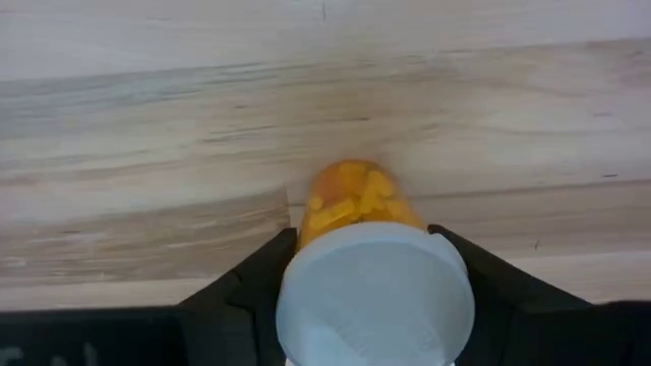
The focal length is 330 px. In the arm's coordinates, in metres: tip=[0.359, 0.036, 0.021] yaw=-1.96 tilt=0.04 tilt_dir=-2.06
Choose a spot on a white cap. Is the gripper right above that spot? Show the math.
White cap: at (371, 290)
Going straight down, the gripper lands at: (359, 243)
Gap right in the picture ~ -0.002 m
Gap up in the picture ~ 0.009 m (measured parallel to the ground, though from here the point appears below the landing spot)
Picture right, in the arm's axes = (cos(yaw), sin(yaw)) = (cos(-1.96), sin(-1.96)) = (-0.379, -0.925)
Picture up, in the arm's axes = (-sin(yaw), cos(yaw)) = (0.925, -0.379)
Move = gap right * picture right + gap up * picture up = -0.002 * (-0.379, -0.925) + 0.009 * (0.925, -0.379) = (0.009, -0.002) m
New position = tip + move = (0.359, 0.036) + (0.009, -0.002) = (0.368, 0.034) m
Length of the move = sqrt(0.009**2 + (-0.002)**2) = 0.009 m
Lined up (within 0.02 m)? 0.009 < 0.02, so yes
